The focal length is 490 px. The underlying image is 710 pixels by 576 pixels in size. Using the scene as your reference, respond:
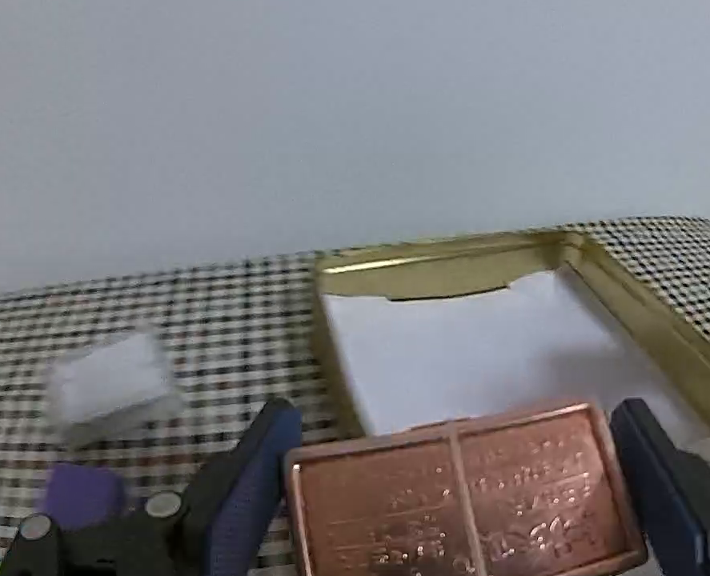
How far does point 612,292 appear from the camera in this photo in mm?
299

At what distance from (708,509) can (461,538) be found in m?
0.047

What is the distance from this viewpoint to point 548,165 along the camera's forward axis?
1.248ft

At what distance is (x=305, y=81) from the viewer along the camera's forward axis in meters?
0.300

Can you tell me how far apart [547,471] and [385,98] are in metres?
0.284

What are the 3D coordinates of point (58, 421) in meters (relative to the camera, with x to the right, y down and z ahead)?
(-0.152, 0.066, 0.208)

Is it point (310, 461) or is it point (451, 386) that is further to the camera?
point (451, 386)

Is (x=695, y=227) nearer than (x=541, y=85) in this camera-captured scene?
No

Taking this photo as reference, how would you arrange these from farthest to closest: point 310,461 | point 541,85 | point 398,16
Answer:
point 541,85, point 398,16, point 310,461

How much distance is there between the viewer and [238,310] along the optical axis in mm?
309

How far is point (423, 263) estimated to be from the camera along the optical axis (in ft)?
0.973

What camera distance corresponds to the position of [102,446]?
0.719 ft

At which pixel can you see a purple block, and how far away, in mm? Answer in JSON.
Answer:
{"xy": [82, 495], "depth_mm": 175}

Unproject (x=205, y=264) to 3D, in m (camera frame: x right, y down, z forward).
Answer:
(-0.112, -0.017, 0.356)

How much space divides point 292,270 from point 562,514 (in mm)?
282

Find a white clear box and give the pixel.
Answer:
(109, 383)

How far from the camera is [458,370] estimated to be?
10.39 inches

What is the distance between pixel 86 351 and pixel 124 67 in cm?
17.1

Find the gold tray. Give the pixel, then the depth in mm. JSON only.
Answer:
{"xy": [661, 323], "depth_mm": 255}

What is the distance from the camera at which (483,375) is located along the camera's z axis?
26.0cm

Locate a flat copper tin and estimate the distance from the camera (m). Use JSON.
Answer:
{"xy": [465, 519], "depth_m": 0.088}
